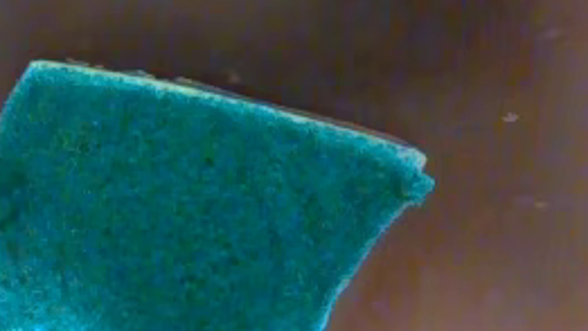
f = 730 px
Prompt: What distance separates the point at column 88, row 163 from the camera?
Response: It's 11.5 cm away.

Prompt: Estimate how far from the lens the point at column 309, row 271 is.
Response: About 12.1 cm from the camera.

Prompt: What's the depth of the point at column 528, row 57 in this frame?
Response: Maybe 14.6 cm.

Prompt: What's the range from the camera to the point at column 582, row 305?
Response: The camera is 14.7 cm from the point at column 582, row 305.

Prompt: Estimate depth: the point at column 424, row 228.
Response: It's 14.4 cm away.

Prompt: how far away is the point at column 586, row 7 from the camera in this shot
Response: About 14.7 cm from the camera.

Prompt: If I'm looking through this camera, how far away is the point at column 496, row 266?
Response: About 14.6 cm from the camera.

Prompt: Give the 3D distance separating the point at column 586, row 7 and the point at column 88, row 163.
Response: Around 9.5 cm.

